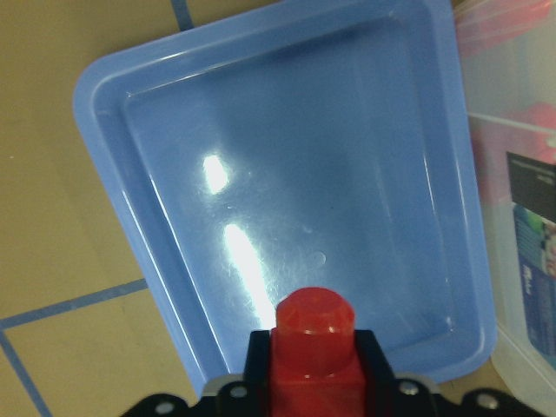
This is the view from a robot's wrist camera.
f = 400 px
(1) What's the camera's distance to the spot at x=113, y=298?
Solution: Approximately 34.2 centimeters.
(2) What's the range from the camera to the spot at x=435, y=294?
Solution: Approximately 36.0 centimeters.
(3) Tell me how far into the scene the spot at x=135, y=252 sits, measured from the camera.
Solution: Approximately 30.3 centimeters.
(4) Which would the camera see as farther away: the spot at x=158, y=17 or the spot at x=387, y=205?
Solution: The spot at x=387, y=205.
